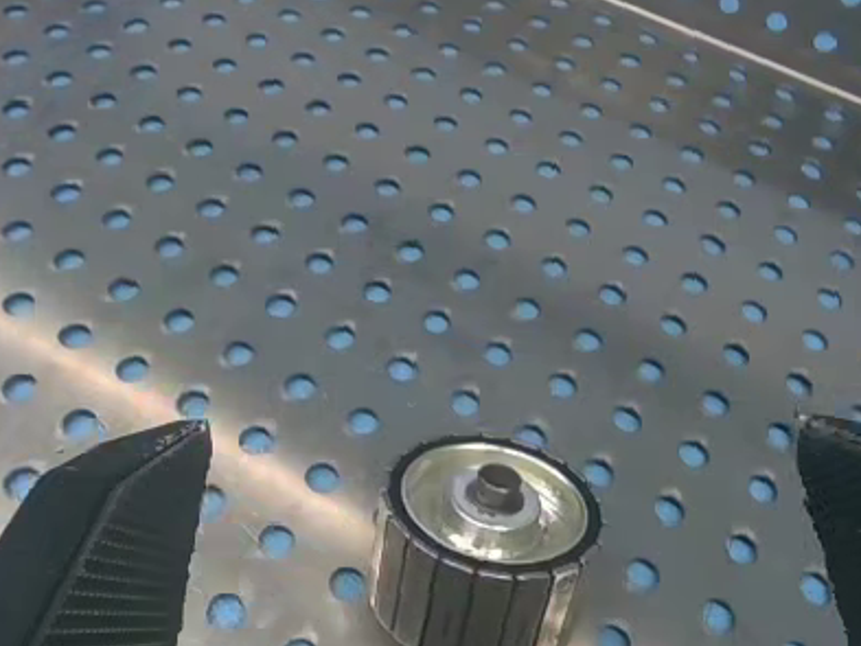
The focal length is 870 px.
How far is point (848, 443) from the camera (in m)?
0.091
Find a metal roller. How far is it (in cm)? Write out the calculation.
Pixel: (485, 524)
Edge pixels: (377, 521), (577, 586)
Size in the image = √((577 − 377)² + (586 − 521)²) = 210 px
True size ≈ 3.4 cm
Depth = focal length × true size / size in the image = 870 × 3.4 / 210 = 14.1 cm
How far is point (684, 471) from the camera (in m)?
0.190
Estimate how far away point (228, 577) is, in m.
0.162
